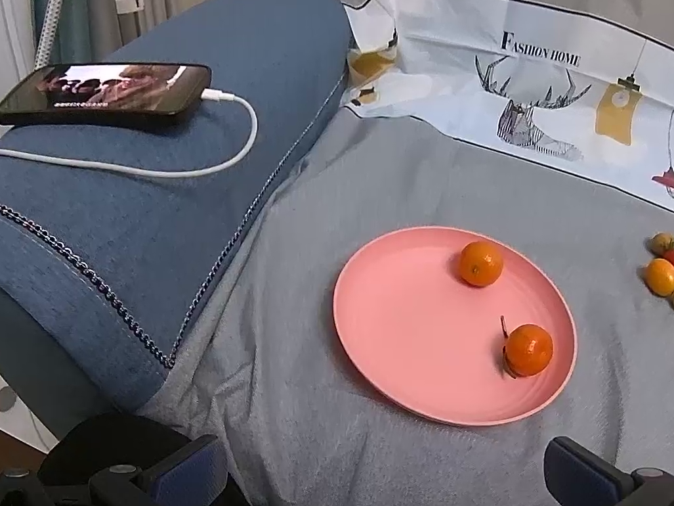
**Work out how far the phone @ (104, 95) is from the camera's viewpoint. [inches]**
It's about 10.4 inches away.

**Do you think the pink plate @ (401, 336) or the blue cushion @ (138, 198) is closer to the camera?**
the blue cushion

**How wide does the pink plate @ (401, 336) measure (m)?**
Close to 0.194 metres.

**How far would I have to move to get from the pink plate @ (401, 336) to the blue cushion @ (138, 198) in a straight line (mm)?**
roughly 216 millimetres

